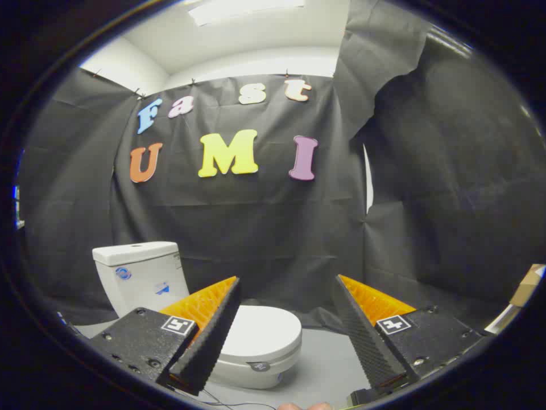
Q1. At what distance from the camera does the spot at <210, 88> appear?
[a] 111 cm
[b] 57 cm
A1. [a] 111 cm

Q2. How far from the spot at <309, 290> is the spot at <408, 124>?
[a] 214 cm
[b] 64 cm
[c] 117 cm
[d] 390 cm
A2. [c] 117 cm

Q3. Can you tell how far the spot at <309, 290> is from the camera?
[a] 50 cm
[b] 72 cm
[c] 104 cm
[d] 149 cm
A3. [c] 104 cm

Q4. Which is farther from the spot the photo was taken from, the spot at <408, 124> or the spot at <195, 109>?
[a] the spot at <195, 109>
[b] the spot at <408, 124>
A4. [a] the spot at <195, 109>

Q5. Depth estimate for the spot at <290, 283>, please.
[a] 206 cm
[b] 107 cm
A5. [b] 107 cm

